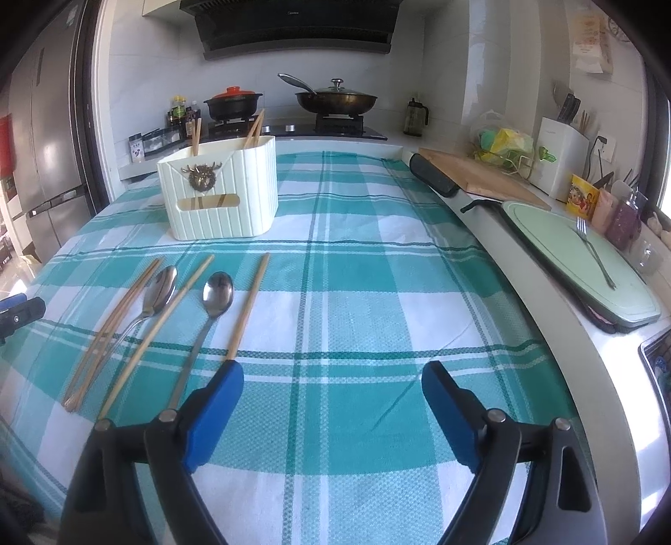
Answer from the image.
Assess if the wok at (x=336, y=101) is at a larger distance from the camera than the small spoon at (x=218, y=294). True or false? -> true
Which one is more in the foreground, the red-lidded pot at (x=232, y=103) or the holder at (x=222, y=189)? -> The holder, it seems.
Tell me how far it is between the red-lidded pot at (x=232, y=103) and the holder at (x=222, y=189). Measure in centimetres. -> That's roughly 78.3 cm.
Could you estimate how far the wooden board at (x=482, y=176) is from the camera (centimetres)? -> Around 41.4 cm.
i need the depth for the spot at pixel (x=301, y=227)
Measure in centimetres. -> That's 36.1 cm.
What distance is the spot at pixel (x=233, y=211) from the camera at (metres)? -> The spot at pixel (x=233, y=211) sits about 0.313 m away.
